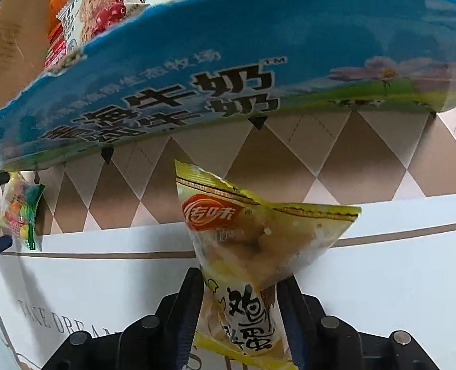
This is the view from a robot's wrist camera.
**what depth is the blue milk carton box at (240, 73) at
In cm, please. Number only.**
8.1

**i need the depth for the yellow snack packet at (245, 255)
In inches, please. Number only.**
3.7

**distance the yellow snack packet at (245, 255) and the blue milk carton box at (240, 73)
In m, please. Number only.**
0.069

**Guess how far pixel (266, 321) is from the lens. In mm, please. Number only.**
99

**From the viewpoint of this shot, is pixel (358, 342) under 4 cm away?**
No

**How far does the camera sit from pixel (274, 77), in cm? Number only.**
8.7

